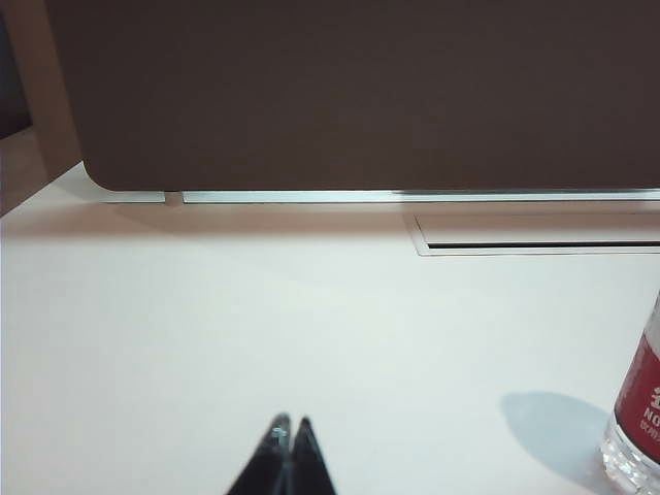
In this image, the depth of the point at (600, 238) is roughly 21.7 inches.
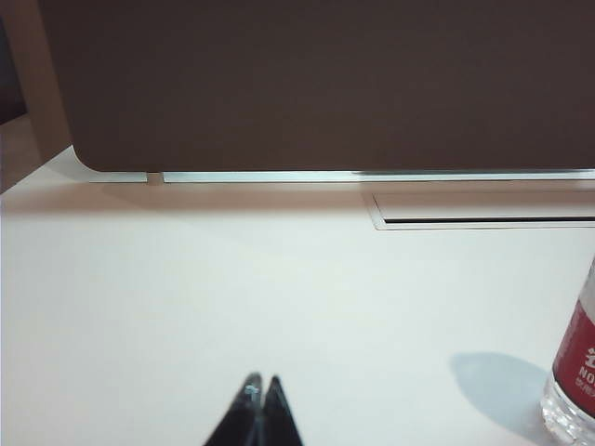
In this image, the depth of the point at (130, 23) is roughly 20.1 inches.
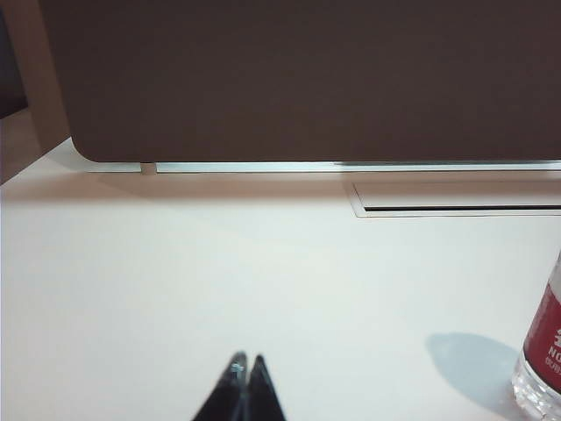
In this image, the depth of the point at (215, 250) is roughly 17.2 inches.
